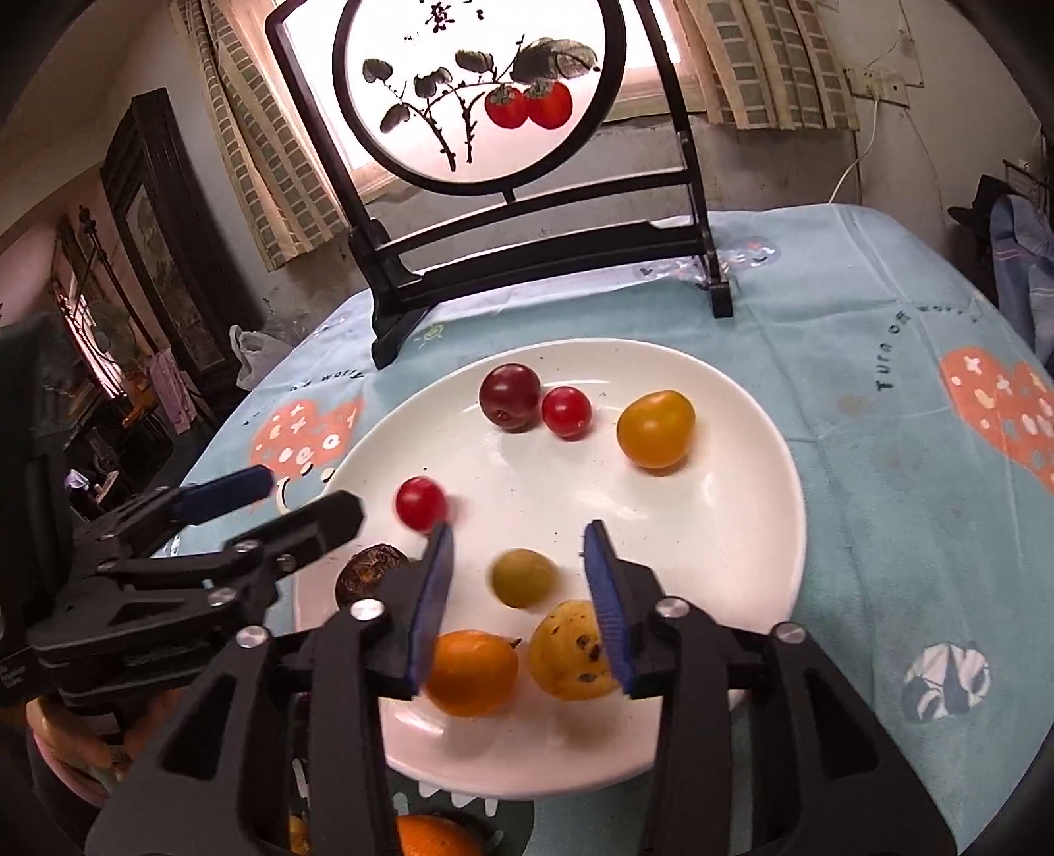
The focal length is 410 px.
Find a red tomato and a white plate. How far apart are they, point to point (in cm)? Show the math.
Red tomato: pixel (419, 500), depth ≈ 20.4 cm
White plate: pixel (719, 527), depth ≈ 16.4 cm
Difference in the image plane ≈ 14.2 cm
Depth difference = 20.4 − 16.4 = 4.0 cm
Distance = √(difference in the image plane² + depth difference²) = √(14.2² + 4.0²) = 14.8 cm
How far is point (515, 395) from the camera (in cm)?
23.9
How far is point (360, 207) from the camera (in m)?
0.370
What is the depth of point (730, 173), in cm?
70.4
